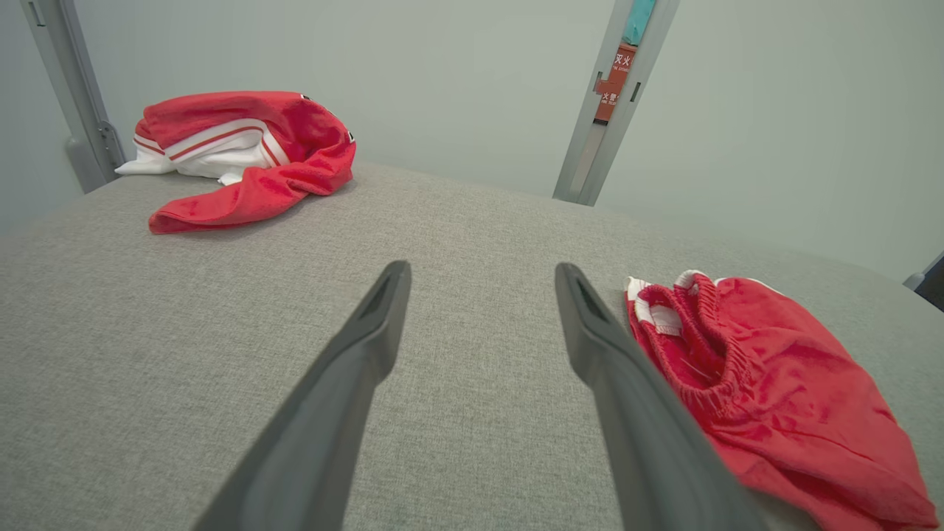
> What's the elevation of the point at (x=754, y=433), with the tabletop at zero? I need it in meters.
0.028
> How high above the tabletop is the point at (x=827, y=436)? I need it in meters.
0.034
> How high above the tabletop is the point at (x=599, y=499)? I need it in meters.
0.000
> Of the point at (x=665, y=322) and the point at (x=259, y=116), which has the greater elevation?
point at (x=259, y=116)
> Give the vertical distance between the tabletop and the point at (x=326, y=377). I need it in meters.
0.133
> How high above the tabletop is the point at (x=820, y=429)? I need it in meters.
0.033
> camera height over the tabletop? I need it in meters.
0.197
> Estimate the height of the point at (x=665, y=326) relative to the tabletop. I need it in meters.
0.016
